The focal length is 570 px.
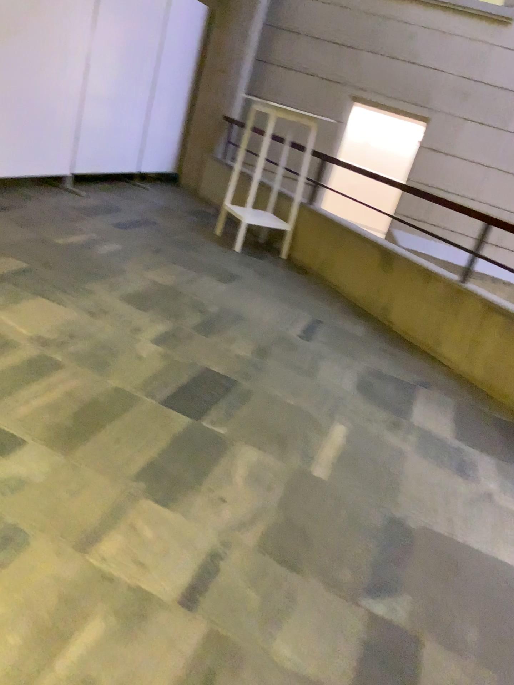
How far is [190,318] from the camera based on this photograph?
3141 mm

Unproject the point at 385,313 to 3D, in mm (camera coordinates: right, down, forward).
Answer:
(921, -157, 4047)

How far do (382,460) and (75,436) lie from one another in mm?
1211

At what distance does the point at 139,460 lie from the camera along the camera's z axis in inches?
74.2

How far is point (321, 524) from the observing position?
1.84m

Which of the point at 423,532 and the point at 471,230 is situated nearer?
the point at 423,532

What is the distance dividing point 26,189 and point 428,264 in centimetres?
330

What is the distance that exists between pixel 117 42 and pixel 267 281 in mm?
2603

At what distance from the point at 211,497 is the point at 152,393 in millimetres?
631

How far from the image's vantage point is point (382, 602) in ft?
5.21

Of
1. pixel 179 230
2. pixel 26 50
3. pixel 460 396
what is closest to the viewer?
pixel 460 396

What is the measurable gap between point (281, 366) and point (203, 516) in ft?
4.17

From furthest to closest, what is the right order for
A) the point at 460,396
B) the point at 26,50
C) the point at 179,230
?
the point at 179,230
the point at 26,50
the point at 460,396

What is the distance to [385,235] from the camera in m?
4.28

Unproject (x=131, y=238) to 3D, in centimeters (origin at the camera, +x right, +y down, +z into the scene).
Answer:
(-94, -73, 428)

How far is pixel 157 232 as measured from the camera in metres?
4.62

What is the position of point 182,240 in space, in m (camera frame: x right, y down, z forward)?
(-0.60, -0.76, 4.60)

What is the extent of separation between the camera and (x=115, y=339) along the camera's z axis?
8.70ft

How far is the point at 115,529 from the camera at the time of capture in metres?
1.57

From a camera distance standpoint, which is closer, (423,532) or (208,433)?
(423,532)

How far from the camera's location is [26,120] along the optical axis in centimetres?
431

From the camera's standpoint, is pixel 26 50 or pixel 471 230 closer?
pixel 471 230

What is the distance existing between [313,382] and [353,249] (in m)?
1.91
